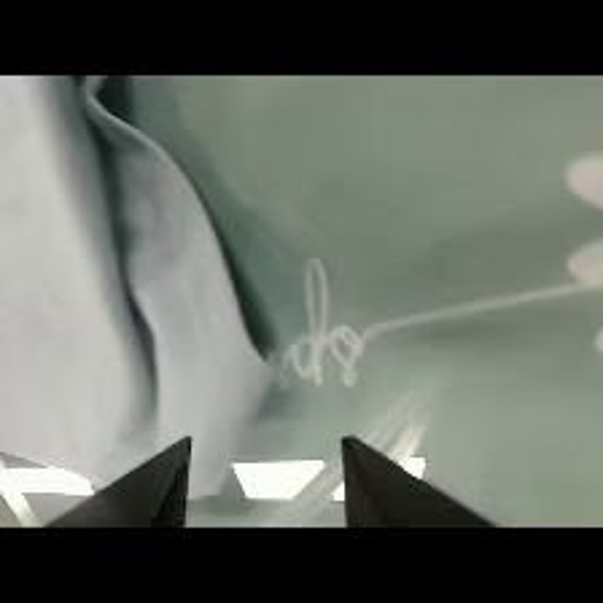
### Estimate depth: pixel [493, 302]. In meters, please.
0.176

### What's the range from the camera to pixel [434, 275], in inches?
7.1

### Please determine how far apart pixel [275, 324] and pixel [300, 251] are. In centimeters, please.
3.4

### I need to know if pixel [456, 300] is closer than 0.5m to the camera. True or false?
True.

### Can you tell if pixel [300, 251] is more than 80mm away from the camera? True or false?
True.

